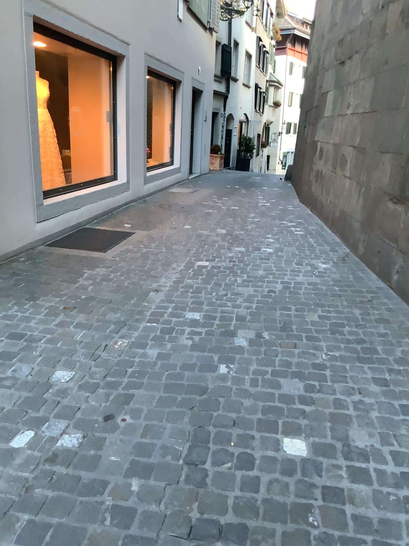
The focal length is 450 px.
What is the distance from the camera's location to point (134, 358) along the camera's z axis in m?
2.50

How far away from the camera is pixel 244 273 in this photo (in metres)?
3.90

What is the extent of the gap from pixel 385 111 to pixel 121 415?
3539 mm

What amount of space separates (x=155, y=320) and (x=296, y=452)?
143cm

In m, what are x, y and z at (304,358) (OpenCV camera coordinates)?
(0.55, 0.50, 2.48)

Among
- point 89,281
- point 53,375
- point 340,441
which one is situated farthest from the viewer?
point 89,281

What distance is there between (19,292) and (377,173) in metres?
3.23

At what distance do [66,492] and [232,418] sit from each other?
2.41ft

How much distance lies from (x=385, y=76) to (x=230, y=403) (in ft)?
11.4

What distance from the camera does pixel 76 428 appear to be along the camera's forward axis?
6.24 ft

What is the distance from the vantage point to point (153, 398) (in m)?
2.13

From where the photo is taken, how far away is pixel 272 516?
1.50 m

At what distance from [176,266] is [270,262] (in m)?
0.88

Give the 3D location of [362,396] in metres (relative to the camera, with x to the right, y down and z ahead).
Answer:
(0.75, 0.61, 2.13)

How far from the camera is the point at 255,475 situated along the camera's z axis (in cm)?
166

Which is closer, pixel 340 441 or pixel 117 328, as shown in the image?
pixel 340 441

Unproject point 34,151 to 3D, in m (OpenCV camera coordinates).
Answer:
(-1.54, -1.05, 4.11)

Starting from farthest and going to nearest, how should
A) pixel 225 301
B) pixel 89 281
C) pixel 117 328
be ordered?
1. pixel 89 281
2. pixel 225 301
3. pixel 117 328

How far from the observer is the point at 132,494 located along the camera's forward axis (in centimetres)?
157

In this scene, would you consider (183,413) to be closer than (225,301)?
Yes

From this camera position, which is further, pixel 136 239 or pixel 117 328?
pixel 136 239

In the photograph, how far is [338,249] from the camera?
15.6 ft

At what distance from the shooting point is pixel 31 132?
3992mm
